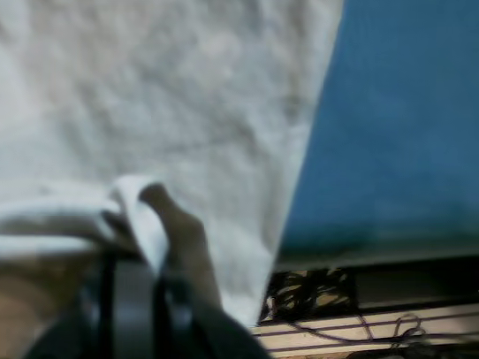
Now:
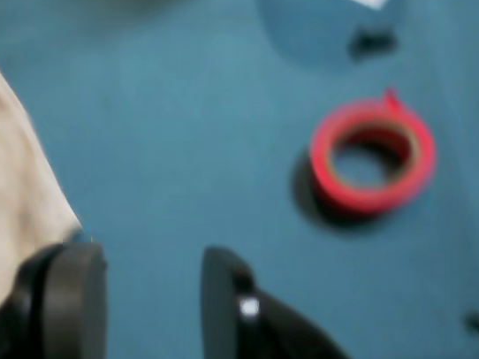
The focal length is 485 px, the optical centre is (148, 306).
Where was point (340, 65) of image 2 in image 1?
out of view
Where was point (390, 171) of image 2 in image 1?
out of view
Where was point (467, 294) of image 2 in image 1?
out of view
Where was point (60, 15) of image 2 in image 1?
out of view
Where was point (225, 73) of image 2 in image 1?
out of view
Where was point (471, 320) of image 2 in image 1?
out of view
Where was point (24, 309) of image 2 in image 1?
on the gripper
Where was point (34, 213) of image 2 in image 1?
out of view
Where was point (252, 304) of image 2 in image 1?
on the gripper
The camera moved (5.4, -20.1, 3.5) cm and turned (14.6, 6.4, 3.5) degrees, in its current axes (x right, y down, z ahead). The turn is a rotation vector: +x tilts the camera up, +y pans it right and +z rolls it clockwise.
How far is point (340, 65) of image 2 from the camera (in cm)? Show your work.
In image 1: out of view, so can't triangulate
Depth by eye: about 22.7 cm
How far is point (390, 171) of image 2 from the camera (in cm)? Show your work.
In image 1: out of view, so can't triangulate
Depth by eye: about 20.9 cm
